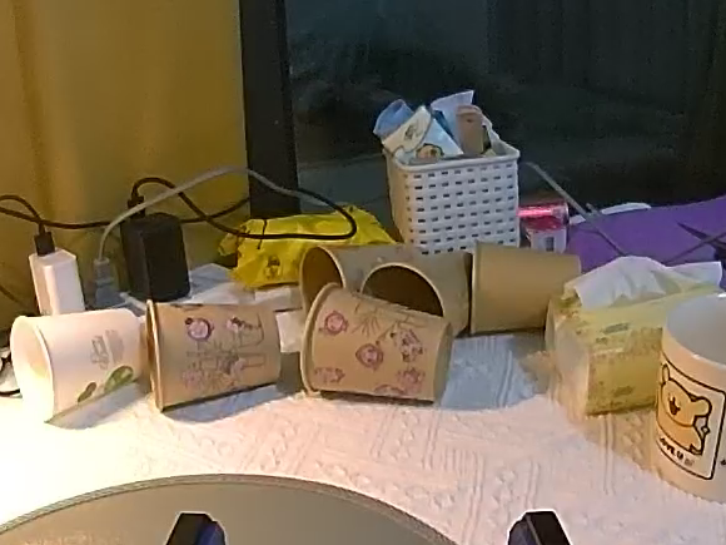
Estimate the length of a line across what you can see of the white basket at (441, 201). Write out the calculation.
Physical size ≈ 10.6 cm
Edges: (390, 205), (518, 192)
Size in pixels = √((518 - 390)² + (205 - 192)²) = 129 px
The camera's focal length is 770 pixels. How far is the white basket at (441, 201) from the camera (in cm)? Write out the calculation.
Distance from the camera = focal length × physical size / size in pixels = 770 × 10.6 / 129 = 63.3 cm
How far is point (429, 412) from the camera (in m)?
0.48
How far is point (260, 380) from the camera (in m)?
0.51
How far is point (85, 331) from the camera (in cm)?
49.9
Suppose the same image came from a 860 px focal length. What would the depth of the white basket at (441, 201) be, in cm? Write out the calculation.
Distance from the camera = focal length × physical size / size in pixels = 860 × 10.6 / 129 = 70.7 cm
